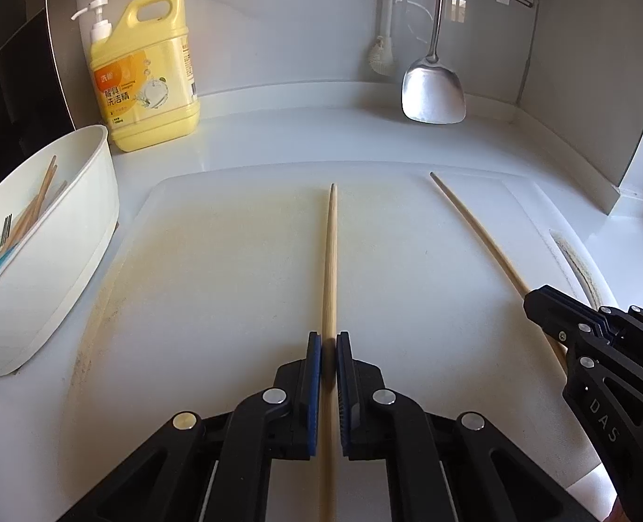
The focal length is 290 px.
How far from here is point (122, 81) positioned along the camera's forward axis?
0.801 ft

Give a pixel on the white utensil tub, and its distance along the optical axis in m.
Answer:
[94,218], 0.162 m

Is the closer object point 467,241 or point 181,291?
point 181,291

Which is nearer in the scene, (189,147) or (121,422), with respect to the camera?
(121,422)

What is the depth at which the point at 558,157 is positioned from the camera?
320 millimetres

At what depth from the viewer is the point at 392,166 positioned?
0.793ft

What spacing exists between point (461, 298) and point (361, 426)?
0.361 ft

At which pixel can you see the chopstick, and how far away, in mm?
(331, 255), 166 mm

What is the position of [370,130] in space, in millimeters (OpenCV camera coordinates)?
(60, -160, 323)

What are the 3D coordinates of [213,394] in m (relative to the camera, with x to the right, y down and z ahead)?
(-0.051, 0.061, 0.116)

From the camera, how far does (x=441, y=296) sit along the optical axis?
5.89 inches

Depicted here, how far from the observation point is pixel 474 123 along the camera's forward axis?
1.225ft

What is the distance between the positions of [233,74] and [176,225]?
292 millimetres

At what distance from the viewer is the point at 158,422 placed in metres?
0.105

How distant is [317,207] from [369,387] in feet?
0.474

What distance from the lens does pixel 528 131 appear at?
1.229 feet

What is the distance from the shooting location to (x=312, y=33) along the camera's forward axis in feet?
1.033

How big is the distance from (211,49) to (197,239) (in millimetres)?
325

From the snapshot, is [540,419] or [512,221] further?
[512,221]
